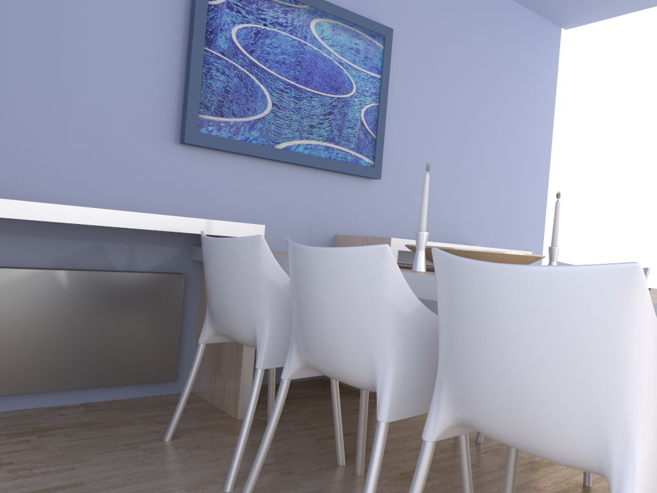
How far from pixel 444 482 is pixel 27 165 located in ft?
6.58

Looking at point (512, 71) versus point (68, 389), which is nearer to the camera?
point (68, 389)

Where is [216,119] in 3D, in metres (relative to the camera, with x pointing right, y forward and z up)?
(-0.54, 2.73, 0.61)

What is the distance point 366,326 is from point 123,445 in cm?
116

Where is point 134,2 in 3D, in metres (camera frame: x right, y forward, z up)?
(-0.86, 2.53, 1.08)

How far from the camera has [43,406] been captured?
2.39 m

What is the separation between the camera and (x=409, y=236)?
3682 mm

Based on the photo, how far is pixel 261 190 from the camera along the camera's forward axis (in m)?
2.98

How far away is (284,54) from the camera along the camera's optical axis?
2945 mm

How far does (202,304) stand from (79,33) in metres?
1.31

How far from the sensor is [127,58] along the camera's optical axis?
2.52 metres

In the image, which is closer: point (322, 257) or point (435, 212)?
point (322, 257)

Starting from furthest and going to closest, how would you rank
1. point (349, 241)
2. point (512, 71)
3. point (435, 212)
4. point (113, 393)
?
point (512, 71), point (435, 212), point (349, 241), point (113, 393)

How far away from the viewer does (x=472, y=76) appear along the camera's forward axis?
3987 mm

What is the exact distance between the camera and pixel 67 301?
7.71 feet

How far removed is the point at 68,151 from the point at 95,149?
11 cm

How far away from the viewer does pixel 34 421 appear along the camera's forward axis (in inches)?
87.0

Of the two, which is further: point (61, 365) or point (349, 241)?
point (349, 241)

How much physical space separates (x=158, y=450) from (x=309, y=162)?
1.66 metres

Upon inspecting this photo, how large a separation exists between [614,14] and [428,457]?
4262 mm

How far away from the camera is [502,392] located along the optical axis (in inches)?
42.2

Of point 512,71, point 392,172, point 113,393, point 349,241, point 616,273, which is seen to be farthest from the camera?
point 512,71

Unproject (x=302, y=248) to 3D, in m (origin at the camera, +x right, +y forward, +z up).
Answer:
(-0.07, 1.53, 0.00)
